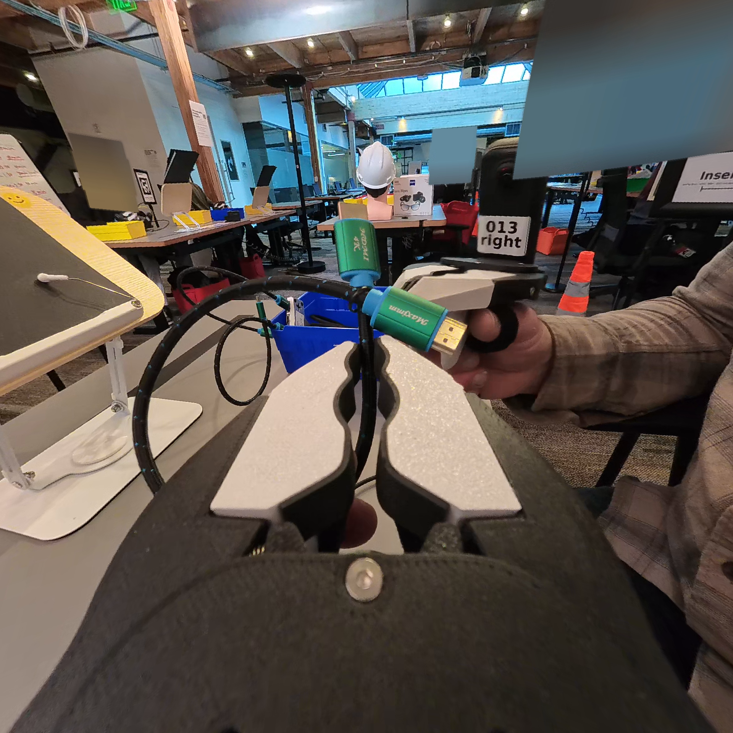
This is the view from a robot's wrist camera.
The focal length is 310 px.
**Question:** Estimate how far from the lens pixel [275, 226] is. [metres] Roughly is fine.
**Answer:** Somewhere near 3.7 meters.

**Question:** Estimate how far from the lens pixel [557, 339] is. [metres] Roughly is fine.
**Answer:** Somewhere near 0.3 meters.

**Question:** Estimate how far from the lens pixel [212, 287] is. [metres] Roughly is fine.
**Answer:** Somewhere near 2.7 meters.

